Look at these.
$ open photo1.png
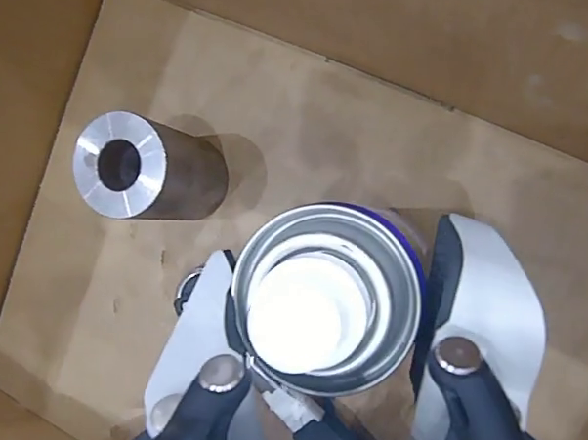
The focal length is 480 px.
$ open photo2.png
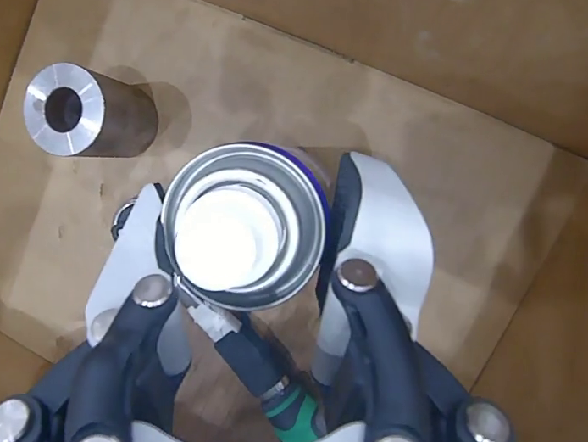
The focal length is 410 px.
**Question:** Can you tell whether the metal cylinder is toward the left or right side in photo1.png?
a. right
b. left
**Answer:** b. left

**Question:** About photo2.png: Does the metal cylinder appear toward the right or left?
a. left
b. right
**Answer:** a. left

